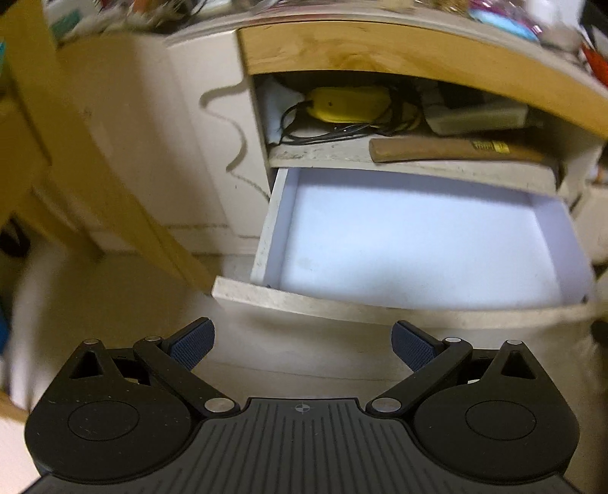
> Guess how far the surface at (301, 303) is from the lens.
8.2 inches
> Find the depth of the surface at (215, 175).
12.7 inches
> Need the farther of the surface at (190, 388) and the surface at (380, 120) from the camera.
the surface at (380, 120)
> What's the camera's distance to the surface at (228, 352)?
15.6 inches
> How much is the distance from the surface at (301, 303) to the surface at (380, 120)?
9.8 inches
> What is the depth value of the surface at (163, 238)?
12.1 inches
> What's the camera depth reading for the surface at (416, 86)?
12.2 inches
